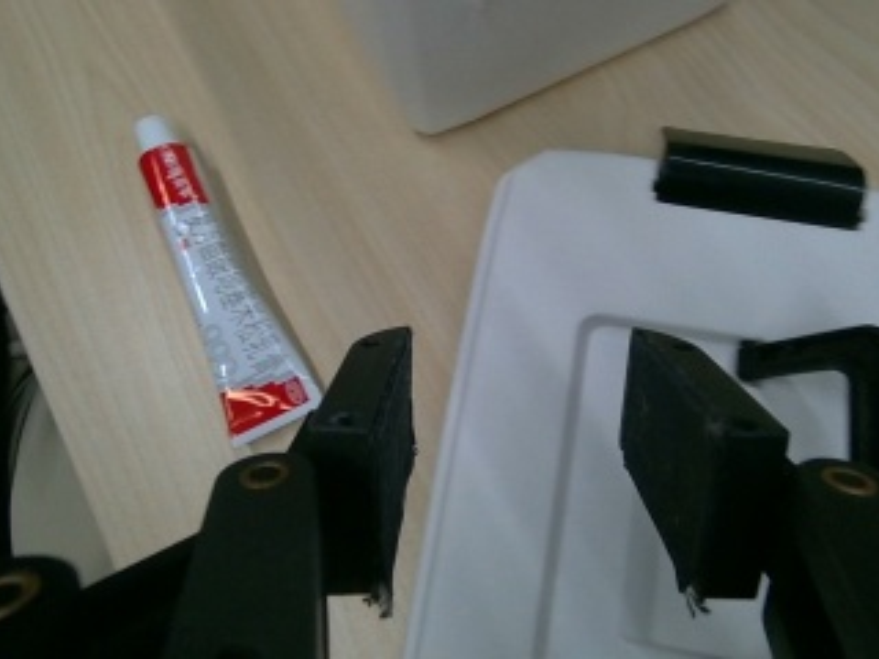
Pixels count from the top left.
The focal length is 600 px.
to get centred horizontally in the frame, the black handle needs to go left.
With the camera unmoved, the horizontal direction the black clip must move in to be centred is left.
In image terms, the vertical direction the black clip must move to reach the black handle is down.
